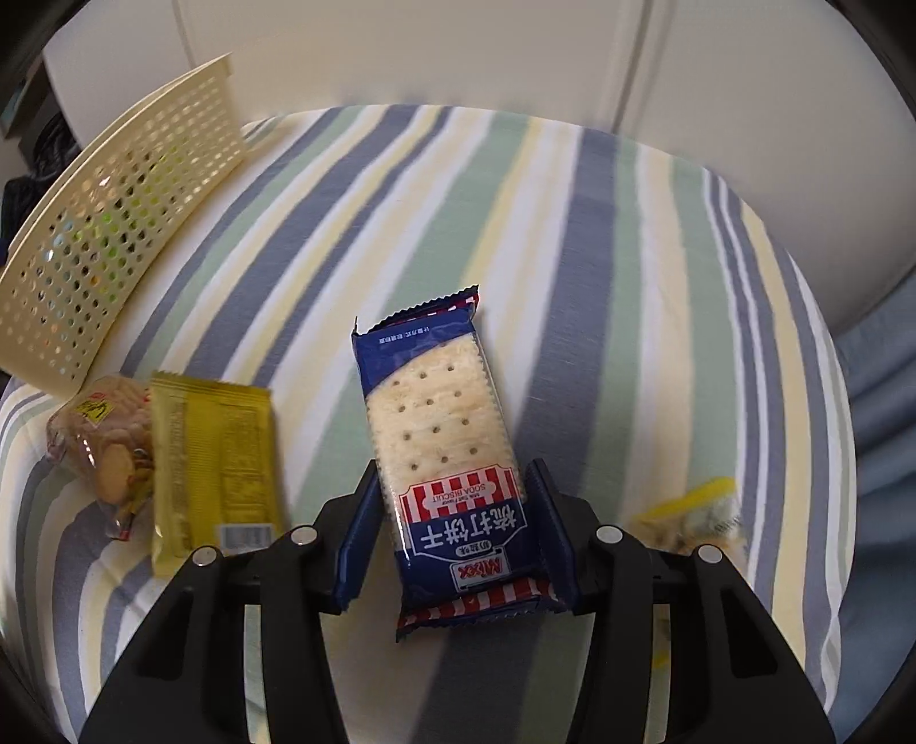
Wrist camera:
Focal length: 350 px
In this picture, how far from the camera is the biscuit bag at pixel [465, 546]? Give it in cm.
Approximately 9.7 centimetres.
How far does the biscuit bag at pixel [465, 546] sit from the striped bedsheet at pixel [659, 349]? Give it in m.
That's roughly 0.125 metres.
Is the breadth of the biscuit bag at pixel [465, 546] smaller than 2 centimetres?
no
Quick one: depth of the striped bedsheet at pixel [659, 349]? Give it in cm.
Its depth is about 14.9 centimetres.
